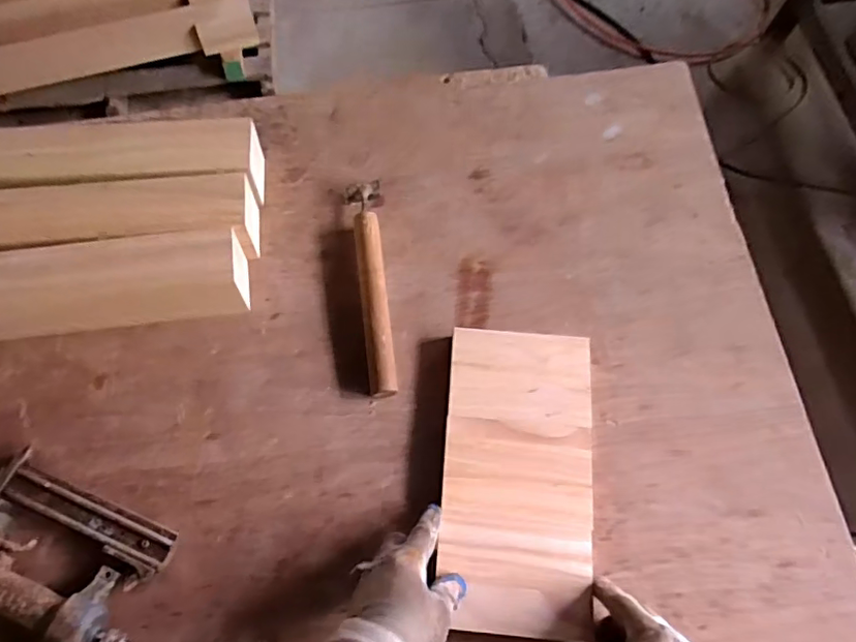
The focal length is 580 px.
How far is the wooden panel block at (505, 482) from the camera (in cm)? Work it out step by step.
Edge pixels: (516, 331), (514, 636)
Real size parallel to the image plane ~ 31.7 cm
Apparent size = sqrt((516 - 514)**2 + (636 - 331)**2) = 305 px
Depth = focal length * real size / apparent size = 580 * 31.7 / 305 = 60.3 cm
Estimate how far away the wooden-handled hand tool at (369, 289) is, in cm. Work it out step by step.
Edge pixels: (361, 183), (381, 397)
Real size parallel to the image plane ~ 25.4 cm
Apparent size = sqrt((381 - 361)**2 + (397 - 183)**2) = 215 px
Depth = focal length * real size / apparent size = 580 * 25.4 / 215 = 68.5 cm
